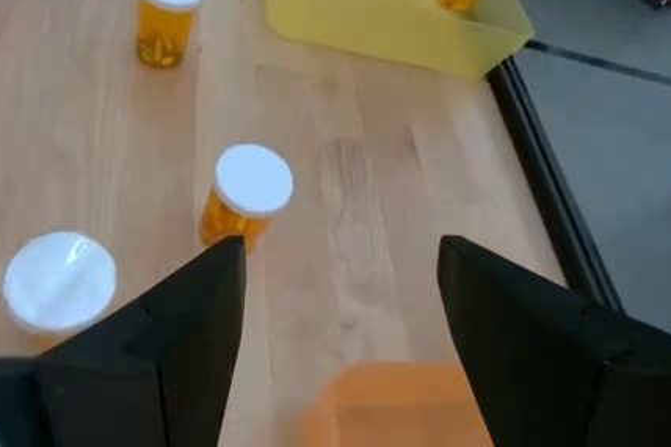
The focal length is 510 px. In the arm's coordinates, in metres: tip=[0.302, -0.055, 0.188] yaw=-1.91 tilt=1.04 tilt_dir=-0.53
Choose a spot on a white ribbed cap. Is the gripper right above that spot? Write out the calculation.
White ribbed cap: at (58, 287)
Spot straight below the gripper: (192, 426)
Error right in the picture ≈ -0.072 m
Error up in the picture ≈ 0.038 m
Picture right, in the arm's axes = (cos(yaw), sin(yaw)) = (cos(-1.91), sin(-1.91)) = (-0.333, -0.943)
Picture up, in the arm's axes = (-sin(yaw), cos(yaw)) = (0.943, -0.333)
Move = error right · picture right + error up · picture up = -0.072 · (-0.333, -0.943) + 0.038 · (0.943, -0.333) = (0.060, 0.055) m
Target = tip + move = (0.302, -0.055) + (0.060, 0.055) = (0.362, 0.000) m
Distance to move = √(0.060² + 0.055²) = 0.081 m
Lined up (within 0.02 m)? 0.081 ≥ 0.02, so no
